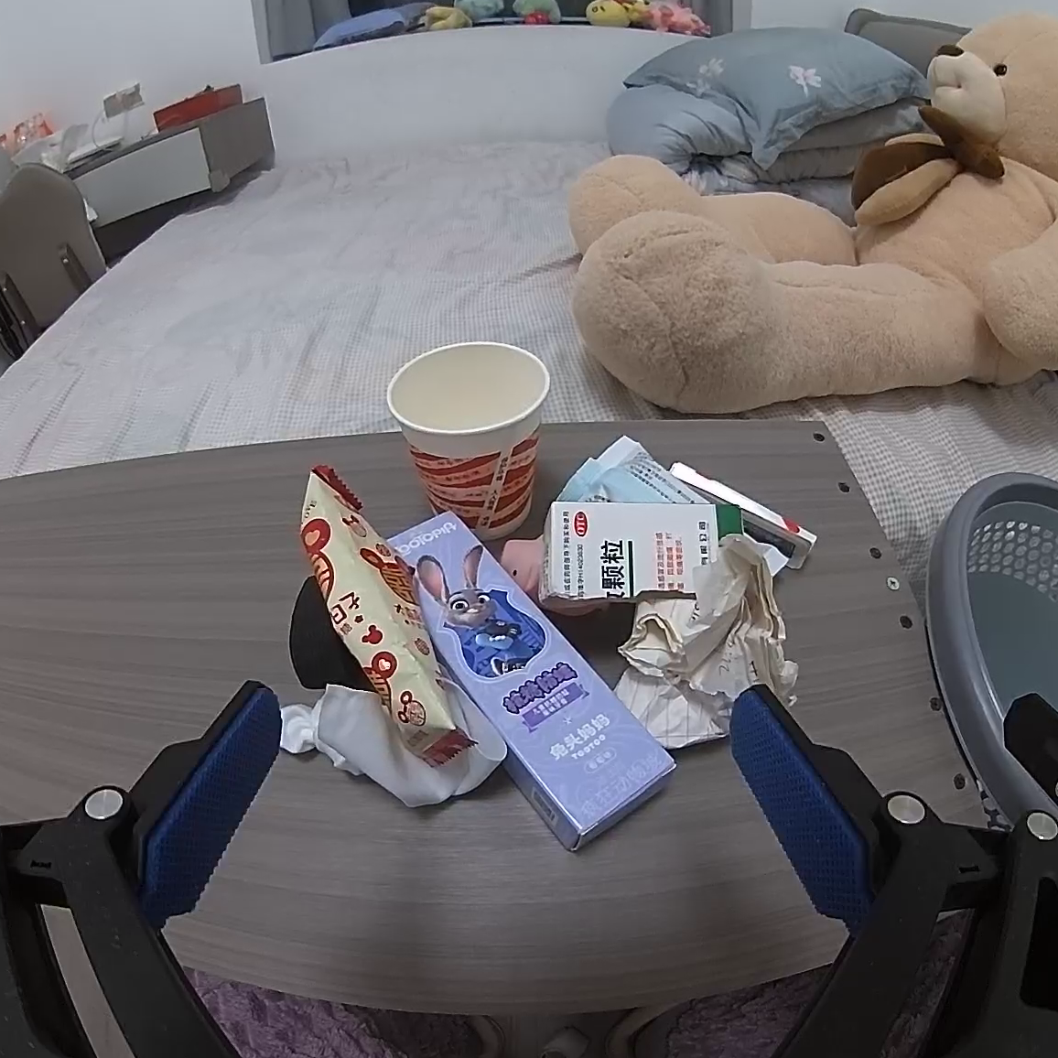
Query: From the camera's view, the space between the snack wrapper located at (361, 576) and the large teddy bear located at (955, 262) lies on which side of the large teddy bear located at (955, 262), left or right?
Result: Left.
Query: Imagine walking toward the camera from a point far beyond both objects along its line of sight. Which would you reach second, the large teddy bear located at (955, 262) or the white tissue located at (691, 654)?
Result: The white tissue.
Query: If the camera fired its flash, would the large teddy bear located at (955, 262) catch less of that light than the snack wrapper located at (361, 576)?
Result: Yes.
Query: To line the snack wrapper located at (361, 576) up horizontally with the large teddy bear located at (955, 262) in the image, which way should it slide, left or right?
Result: Right.
